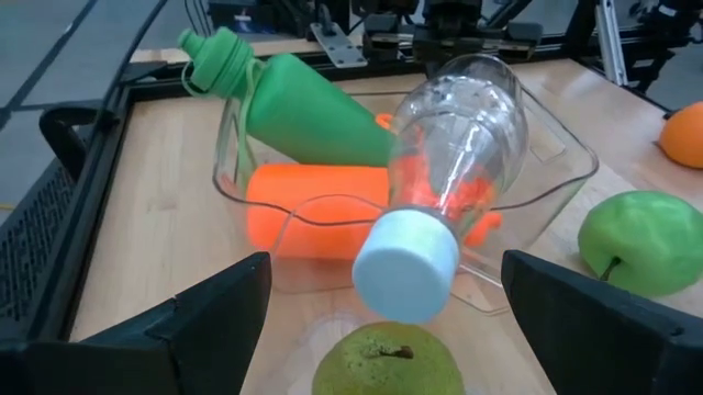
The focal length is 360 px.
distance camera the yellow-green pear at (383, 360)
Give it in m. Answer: 0.150 m
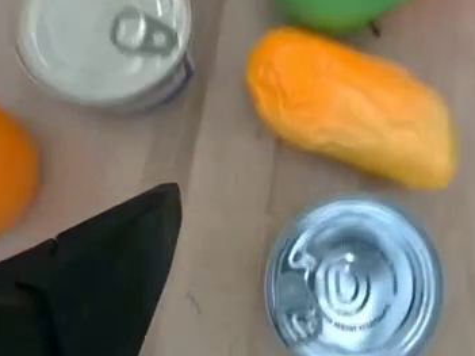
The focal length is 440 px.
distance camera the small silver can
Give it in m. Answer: 0.205 m
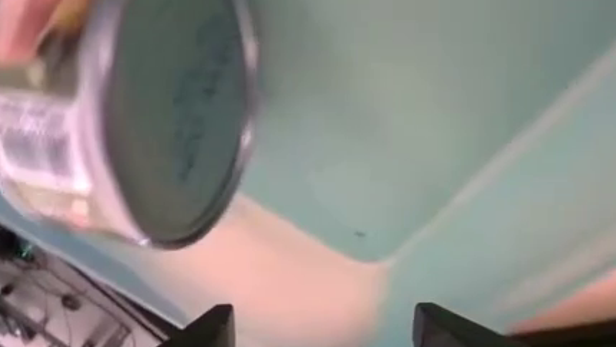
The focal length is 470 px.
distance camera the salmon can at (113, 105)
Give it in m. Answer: 0.098 m
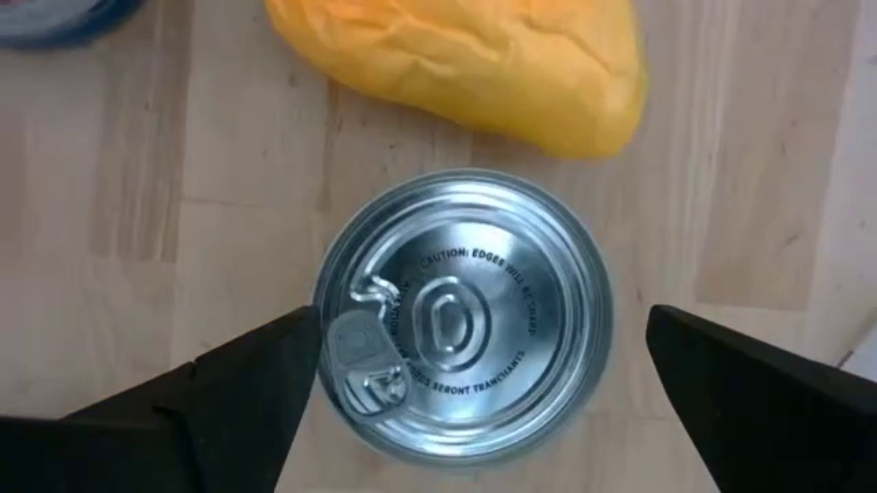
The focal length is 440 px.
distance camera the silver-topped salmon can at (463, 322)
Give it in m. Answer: 0.124 m
